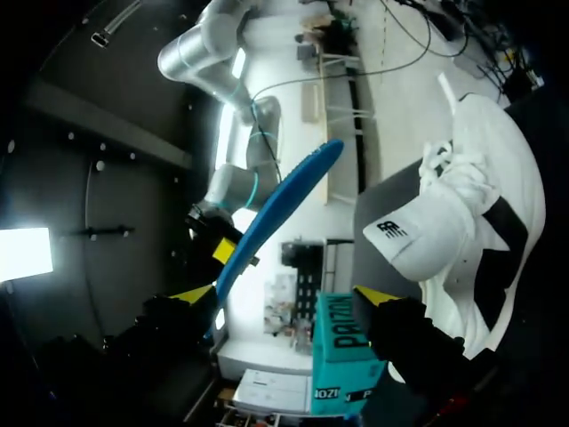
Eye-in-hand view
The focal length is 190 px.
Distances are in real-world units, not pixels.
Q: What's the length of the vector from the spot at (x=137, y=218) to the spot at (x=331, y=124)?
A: approx. 322 centimetres
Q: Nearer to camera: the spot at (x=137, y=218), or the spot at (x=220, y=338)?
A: the spot at (x=137, y=218)
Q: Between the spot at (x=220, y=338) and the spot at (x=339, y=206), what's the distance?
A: approx. 346 centimetres
